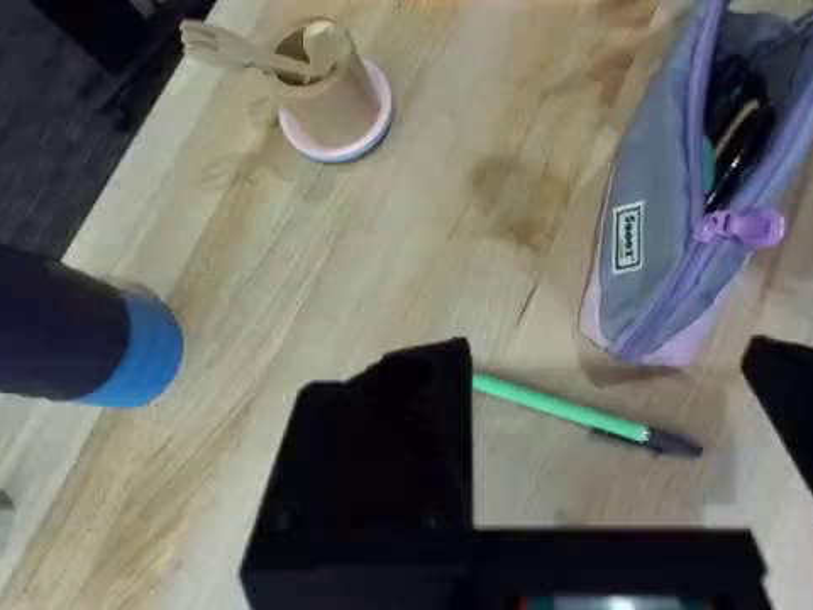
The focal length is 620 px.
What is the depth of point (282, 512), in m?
0.105
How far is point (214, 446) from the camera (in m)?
0.395
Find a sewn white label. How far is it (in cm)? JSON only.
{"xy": [629, 214], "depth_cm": 35.0}
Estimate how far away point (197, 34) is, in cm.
34.2
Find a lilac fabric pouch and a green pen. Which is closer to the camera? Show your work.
Lilac fabric pouch: pixel (673, 251), depth ≈ 30.6 cm
Green pen: pixel (654, 439), depth ≈ 36.3 cm
Compare the depths: 30.6 < 36.3
Answer: lilac fabric pouch
